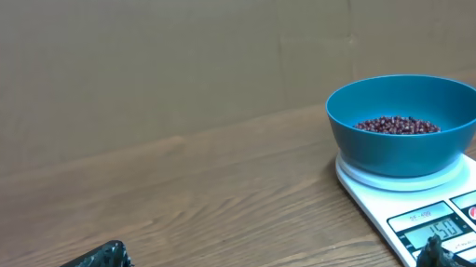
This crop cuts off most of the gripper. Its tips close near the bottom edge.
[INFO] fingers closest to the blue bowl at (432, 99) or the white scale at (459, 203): white scale
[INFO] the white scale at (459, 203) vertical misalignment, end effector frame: 10.8 cm down
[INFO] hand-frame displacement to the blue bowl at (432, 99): 19.9 cm right, then 3.8 cm down, then 30.8 cm forward
